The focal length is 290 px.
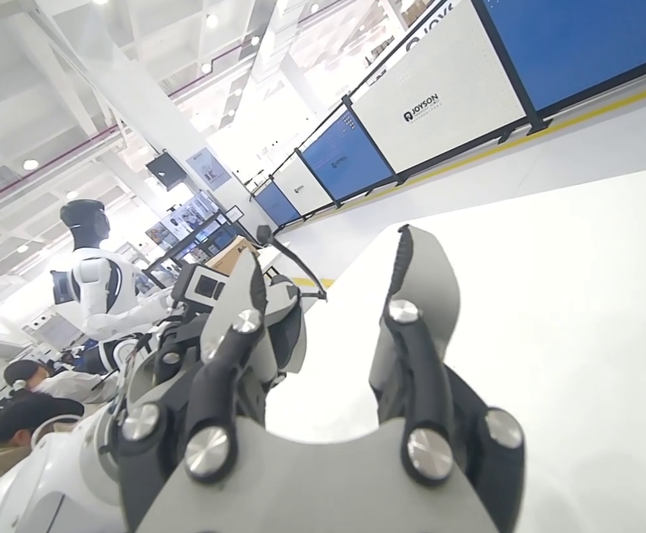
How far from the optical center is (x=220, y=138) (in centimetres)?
530.9

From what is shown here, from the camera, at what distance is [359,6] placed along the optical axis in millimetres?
4784

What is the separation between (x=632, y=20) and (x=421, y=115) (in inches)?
53.15

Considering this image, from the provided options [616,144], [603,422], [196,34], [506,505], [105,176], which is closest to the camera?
[506,505]

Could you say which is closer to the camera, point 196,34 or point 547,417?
point 547,417

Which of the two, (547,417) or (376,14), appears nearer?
(547,417)

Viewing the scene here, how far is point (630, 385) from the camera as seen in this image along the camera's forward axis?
189 mm

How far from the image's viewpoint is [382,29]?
4.898 m

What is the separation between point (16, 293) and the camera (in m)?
4.522

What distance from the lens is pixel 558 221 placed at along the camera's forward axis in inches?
13.18

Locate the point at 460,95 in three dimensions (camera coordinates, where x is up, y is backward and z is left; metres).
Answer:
(1.376, -2.129, -1.107)

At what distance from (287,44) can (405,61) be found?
376.2 centimetres

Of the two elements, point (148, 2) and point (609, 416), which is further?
point (148, 2)

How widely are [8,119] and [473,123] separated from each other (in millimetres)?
4903

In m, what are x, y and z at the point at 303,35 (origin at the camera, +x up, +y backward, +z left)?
(4.178, -4.931, 0.328)

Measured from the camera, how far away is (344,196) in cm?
391.9

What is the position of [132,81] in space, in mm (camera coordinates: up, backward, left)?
(2076, -3224, 2102)

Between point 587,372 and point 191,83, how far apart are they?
580.8 cm

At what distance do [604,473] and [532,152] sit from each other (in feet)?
7.272

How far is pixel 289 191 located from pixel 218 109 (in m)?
2.181

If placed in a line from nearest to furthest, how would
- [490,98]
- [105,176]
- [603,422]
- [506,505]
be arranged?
[506,505] < [603,422] < [490,98] < [105,176]

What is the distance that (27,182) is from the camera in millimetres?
4006

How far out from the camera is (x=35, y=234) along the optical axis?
4707 millimetres
